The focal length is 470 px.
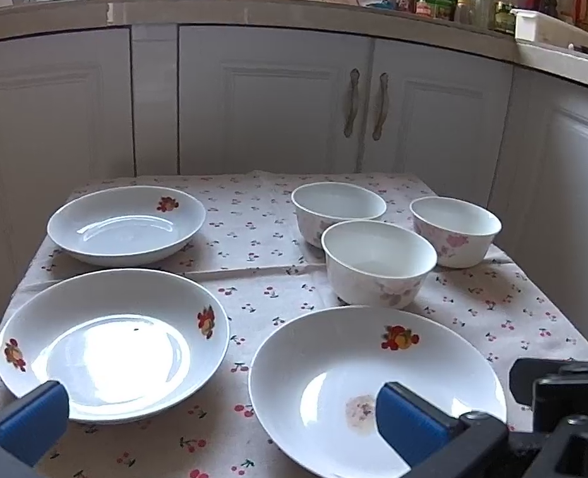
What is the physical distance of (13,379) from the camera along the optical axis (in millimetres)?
278

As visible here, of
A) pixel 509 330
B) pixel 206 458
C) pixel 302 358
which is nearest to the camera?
pixel 206 458

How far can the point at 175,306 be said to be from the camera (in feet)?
1.271

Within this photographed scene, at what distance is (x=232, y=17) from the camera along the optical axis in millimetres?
761

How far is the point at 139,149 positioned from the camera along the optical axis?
87.1cm

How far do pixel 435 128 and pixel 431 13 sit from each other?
0.421m

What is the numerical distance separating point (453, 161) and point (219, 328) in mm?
858

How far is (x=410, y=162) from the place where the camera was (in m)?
1.024

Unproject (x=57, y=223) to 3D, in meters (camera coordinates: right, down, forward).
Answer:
(-0.266, -0.021, 0.487)

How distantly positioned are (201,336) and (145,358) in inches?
1.90

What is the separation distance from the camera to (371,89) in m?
0.927

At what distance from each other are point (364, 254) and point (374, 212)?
0.289 feet

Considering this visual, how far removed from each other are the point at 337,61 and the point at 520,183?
507 millimetres

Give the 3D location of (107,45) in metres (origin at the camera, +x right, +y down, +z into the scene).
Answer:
(-0.328, -0.361, 0.762)

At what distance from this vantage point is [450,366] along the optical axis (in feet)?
1.131

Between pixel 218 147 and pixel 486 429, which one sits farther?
pixel 218 147

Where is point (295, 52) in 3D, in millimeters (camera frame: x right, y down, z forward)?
(12, -360, 861)

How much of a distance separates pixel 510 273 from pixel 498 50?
0.615m

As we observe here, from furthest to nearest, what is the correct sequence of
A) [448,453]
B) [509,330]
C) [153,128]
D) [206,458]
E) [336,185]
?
[153,128] > [336,185] > [509,330] > [206,458] > [448,453]

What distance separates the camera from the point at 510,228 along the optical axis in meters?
1.059

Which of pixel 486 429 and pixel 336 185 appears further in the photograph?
pixel 336 185

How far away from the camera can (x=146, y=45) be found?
782 mm

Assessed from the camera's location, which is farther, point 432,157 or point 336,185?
point 432,157
